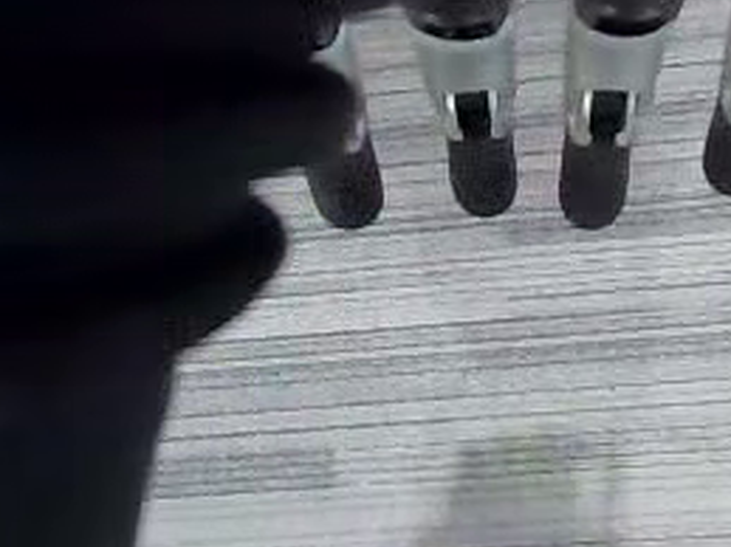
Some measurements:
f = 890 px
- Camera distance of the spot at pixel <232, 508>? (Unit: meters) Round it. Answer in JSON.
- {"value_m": 0.60}
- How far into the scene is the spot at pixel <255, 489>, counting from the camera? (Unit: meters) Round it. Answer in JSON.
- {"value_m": 0.60}
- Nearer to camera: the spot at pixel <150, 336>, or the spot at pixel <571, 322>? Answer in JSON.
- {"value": "spot at pixel <150, 336>"}
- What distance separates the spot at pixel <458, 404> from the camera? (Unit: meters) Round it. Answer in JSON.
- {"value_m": 0.58}
